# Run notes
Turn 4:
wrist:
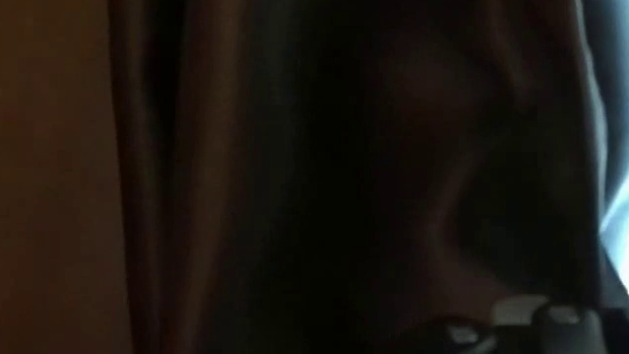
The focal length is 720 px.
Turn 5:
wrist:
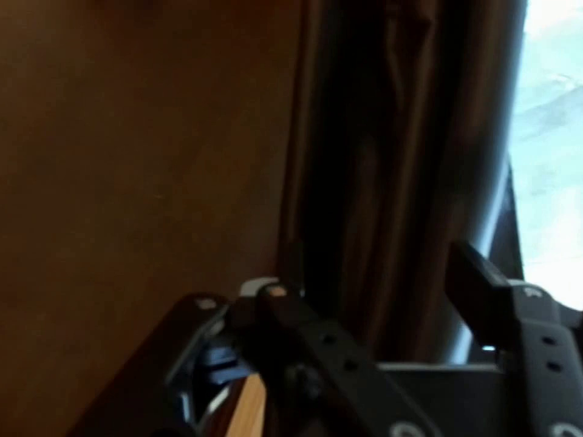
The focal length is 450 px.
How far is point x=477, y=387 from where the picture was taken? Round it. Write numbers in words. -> Nine centimetres.
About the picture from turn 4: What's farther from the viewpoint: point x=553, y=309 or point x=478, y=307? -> Point x=478, y=307.
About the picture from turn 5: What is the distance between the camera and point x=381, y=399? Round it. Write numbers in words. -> Eight centimetres.
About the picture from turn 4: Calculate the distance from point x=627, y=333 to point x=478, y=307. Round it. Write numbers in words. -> Four centimetres.
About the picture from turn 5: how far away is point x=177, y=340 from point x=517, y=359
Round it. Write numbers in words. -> Seven centimetres.
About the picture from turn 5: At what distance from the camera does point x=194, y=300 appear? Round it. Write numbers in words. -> Eleven centimetres.
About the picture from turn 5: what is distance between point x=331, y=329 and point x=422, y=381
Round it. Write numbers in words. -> Two centimetres.
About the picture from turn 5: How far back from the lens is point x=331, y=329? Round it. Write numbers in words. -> Ten centimetres.
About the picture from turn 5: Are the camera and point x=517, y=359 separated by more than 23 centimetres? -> No.
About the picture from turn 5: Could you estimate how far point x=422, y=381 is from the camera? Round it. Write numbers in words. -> Nine centimetres.
